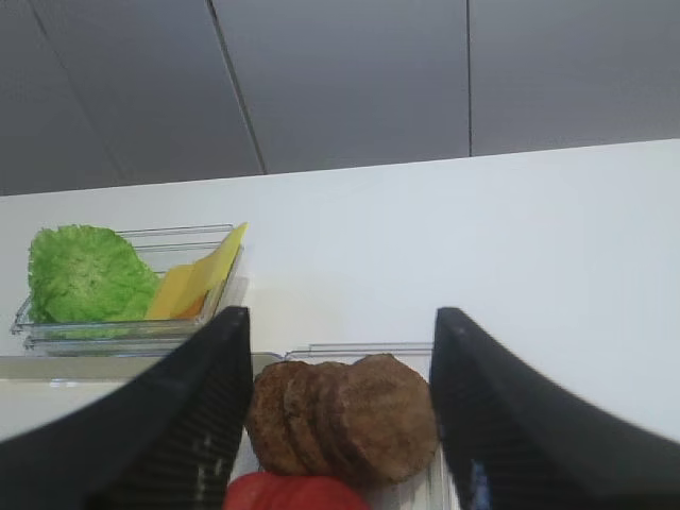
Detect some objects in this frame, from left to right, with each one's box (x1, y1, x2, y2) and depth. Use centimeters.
green lettuce: [29, 225, 159, 323]; 54.5 cm
yellow cheese slice: [146, 223, 248, 320]; 54.2 cm
red tomato: [223, 473, 280, 510]; 33.6 cm
brown burger patty: [245, 361, 310, 475]; 36.9 cm
brown burger patty: [284, 362, 346, 476]; 38.5 cm
brown burger patty: [313, 372, 360, 484]; 36.2 cm
brown burger patty: [328, 354, 438, 486]; 37.7 cm

